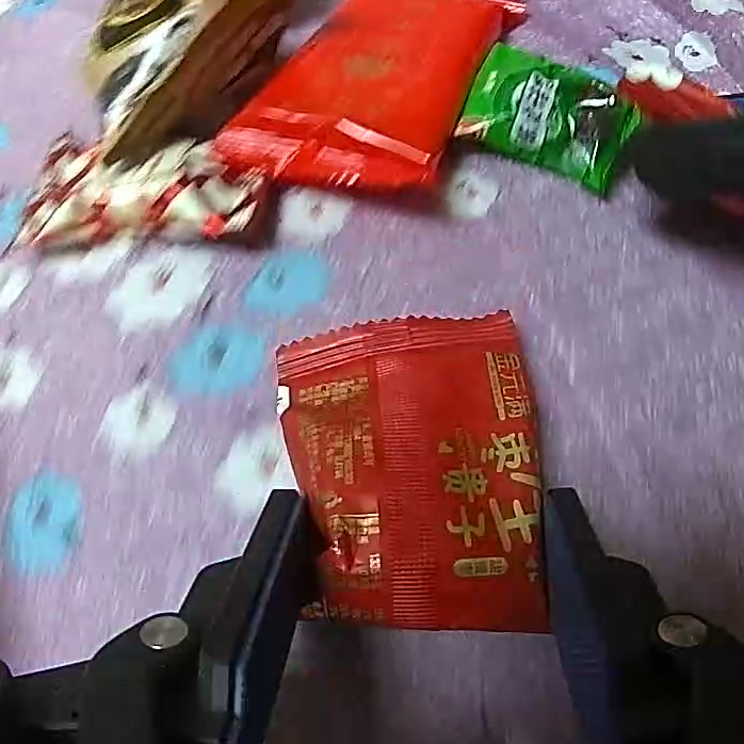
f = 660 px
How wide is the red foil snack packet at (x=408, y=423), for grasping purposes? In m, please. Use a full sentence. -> The span of the red foil snack packet at (x=408, y=423) from edge to edge is 0.046 m.
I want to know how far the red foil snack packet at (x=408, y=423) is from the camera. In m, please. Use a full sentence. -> Along the camera's viewing axis, the red foil snack packet at (x=408, y=423) is 0.122 m out.
